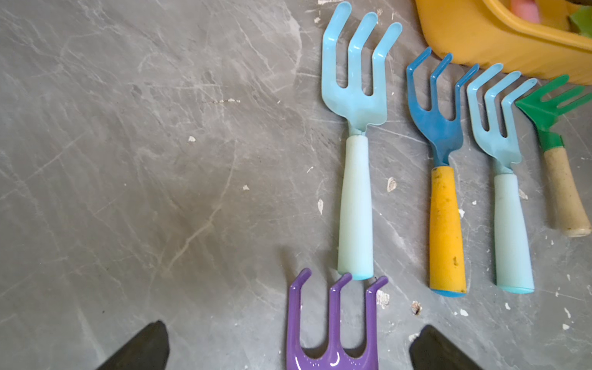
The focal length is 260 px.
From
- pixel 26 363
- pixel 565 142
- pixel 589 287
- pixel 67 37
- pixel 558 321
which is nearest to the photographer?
pixel 26 363

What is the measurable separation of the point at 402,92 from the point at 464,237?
0.465ft

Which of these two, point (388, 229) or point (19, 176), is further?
point (388, 229)

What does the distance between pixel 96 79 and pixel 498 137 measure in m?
0.367

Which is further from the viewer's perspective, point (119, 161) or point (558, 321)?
point (558, 321)

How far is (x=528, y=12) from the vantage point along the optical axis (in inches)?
11.65

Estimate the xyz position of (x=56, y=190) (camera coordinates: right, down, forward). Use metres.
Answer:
(-0.144, 0.003, 0.148)

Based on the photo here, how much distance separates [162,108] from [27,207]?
9.5cm

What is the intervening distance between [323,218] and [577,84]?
344mm

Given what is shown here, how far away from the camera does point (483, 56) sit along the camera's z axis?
279mm

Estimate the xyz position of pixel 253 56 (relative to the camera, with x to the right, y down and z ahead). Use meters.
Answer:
(-0.035, -0.097, 0.211)

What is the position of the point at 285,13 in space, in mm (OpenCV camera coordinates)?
(-10, -141, 231)

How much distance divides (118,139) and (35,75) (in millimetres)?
61

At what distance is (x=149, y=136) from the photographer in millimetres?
172

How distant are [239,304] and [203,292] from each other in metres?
0.025

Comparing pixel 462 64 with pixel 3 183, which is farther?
pixel 462 64

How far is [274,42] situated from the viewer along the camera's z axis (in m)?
0.221

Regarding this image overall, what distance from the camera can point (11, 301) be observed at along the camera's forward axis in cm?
13.1

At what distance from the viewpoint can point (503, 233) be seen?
0.246 metres

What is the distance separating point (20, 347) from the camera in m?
0.128

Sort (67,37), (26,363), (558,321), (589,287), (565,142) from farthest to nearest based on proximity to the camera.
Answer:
(565,142)
(589,287)
(558,321)
(67,37)
(26,363)

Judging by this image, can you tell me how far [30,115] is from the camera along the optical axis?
0.151 meters

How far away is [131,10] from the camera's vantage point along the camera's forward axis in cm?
18.5
